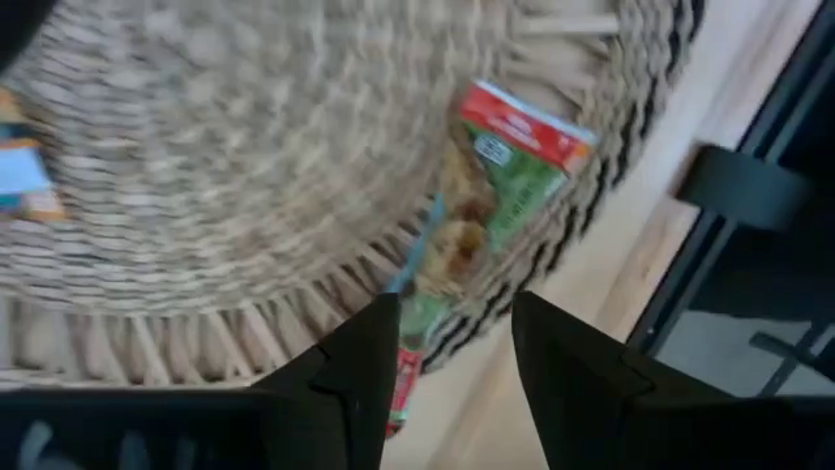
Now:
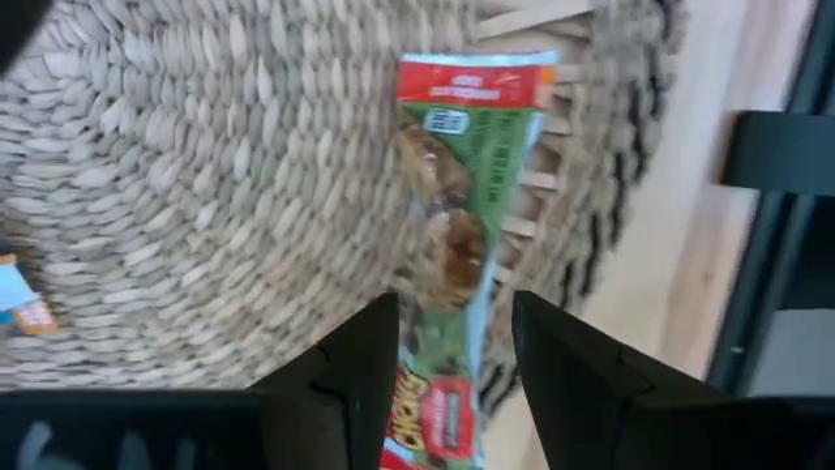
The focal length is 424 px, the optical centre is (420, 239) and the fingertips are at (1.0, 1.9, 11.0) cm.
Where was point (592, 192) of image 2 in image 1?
[578, 188]
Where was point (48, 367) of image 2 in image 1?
[46, 254]
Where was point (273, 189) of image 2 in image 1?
[306, 129]
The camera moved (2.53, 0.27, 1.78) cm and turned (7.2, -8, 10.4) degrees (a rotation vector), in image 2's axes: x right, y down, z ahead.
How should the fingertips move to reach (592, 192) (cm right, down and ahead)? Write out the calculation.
In image 1: (578, 188)
Lens distortion: small
Corrected for the turn = (578, 188) rotated by (-7.2, 8, -10.4) degrees = (639, 205)
Shift in x = 639 - 592 = 47 px
Pixels from centre = 639 - 420 = 219 px
Depth = (focal length * move right - pixels from centre * move ahead) / shift = (424 * 2.53 - 219 * 1.78) / 47 = (1072.72 - 389.82) / 47 = 682.9 / 47 = 14.5 cm
Right of the camera = (x - centre x) * depth / focal length = (592 - 420) * 14.5 / 424 = 5.9 cm
Down from the camera = (y - centre y) * depth / focal length = (192 - 239) * 14.5 / 424 = -1.6 cm
Offset = (right, down, depth) - fingertips = (5.9, -1.6, 14.5) - (1.0, 1.9, 11.0) = (4.9, -3.5, 3.5) cm
Would closing now pinch that exact spot? no
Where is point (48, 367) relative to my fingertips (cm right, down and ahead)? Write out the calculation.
In image 1: (46, 254)
Lens distortion: small
Corrected for the turn = (46, 254) rotated by (-7.2, 8, -10.4) degrees = (146, 360)
Shift in x = 146 - 48 = 98 px
Pixels from centre = 146 - 420 = -274 px
Depth = (focal length * move right - pixels from centre * move ahead) / shift = (424 * 2.53 - (-274) * 1.78) / 98 = (1072.72 - (-487.72)) / 98 = 1560.44 / 98 = 15.9 cm
Right of the camera ≈ -14.1 cm
Down from the camera ≈ 4.9 cm
Offset = (right, down, depth) - fingertips = (-14.1, 4.9, 15.9) - (1.0, 1.9, 11.0) = (-15.1, 3.0, 4.9) cm
Would closing now pinch that exact spot? no
